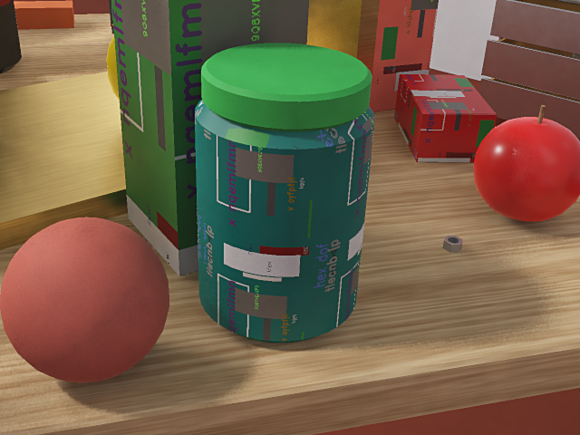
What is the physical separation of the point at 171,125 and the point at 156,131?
0.021m

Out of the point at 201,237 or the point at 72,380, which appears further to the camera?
the point at 201,237

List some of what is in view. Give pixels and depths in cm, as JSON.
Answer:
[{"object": "jar", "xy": [282, 188], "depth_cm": 28.9}, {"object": "ball", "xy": [84, 300], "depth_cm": 27.0}]

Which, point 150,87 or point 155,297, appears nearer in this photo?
point 155,297

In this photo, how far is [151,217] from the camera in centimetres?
39.0

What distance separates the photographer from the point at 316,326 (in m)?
0.328

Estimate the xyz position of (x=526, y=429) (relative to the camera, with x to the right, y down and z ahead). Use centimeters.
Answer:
(41.3, 36.8, 128.6)

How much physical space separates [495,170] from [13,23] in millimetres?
431

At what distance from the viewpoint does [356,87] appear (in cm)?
28.7

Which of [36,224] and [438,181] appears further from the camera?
[438,181]

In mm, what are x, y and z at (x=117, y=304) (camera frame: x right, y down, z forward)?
(-64, 32, 275)

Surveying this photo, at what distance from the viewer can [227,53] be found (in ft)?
1.038

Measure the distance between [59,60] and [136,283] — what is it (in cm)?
44.8

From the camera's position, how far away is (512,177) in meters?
0.411

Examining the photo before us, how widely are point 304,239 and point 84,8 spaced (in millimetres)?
3613

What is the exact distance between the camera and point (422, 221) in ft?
1.436

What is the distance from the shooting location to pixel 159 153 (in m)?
0.359

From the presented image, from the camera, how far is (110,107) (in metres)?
0.532
